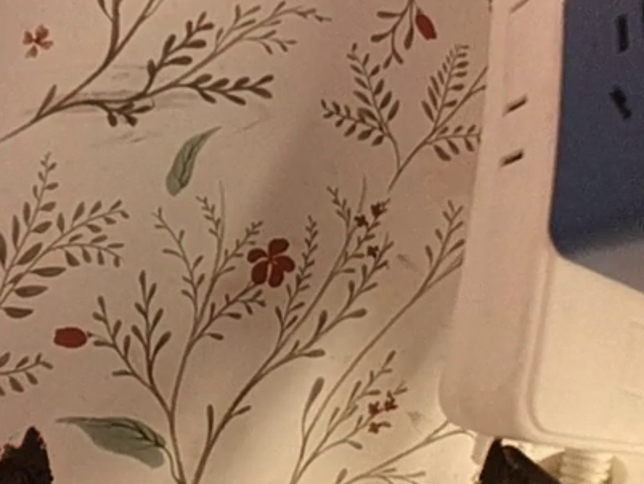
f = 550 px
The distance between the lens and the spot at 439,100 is 0.183 metres.
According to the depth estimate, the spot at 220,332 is 0.154 metres from the camera.
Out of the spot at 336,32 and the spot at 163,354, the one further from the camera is the spot at 336,32.
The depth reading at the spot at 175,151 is 0.157 metres.
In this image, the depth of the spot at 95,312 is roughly 0.145 metres.
